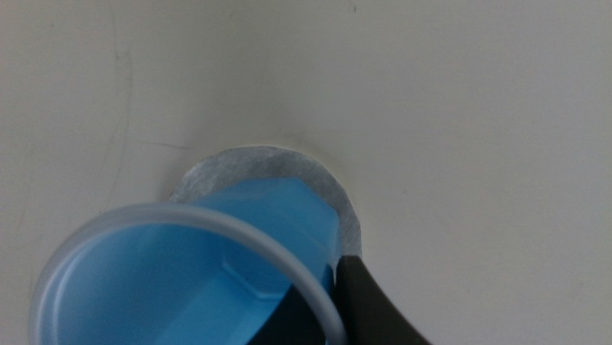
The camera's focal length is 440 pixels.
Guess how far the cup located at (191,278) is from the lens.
16.6 centimetres.

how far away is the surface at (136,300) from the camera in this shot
15.6 centimetres.

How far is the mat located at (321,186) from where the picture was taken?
18.4 centimetres.

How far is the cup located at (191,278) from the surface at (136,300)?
2.0 centimetres.

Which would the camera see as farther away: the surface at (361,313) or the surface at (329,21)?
The surface at (329,21).

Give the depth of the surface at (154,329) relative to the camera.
15.3 centimetres.

